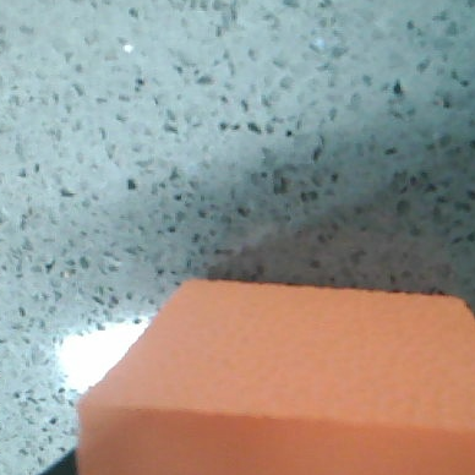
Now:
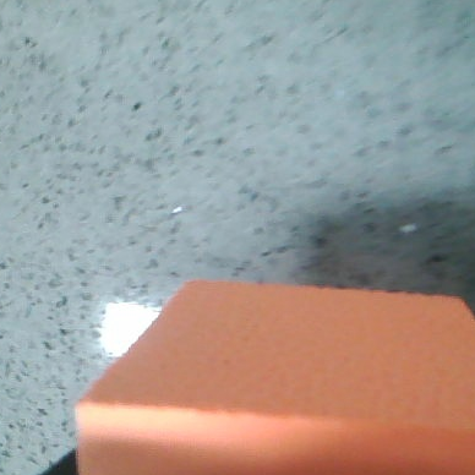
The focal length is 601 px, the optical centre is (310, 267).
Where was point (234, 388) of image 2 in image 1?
moved
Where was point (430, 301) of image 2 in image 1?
moved
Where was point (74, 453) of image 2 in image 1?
on the gripper
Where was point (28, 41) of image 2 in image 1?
out of view
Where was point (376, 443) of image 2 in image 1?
moved
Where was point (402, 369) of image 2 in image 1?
moved
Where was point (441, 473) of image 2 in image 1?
moved
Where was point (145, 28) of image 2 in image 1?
out of view
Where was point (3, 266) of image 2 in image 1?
out of view
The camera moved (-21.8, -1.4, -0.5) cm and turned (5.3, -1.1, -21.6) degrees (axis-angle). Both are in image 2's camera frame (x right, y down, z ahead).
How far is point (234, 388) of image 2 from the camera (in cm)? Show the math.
Same point in image 1: it moved, so can't triangulate
Estimated depth ≈ 7.8 cm
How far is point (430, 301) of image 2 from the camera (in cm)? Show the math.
Same point in image 1: it moved, so can't triangulate
Estimated depth ≈ 11.4 cm
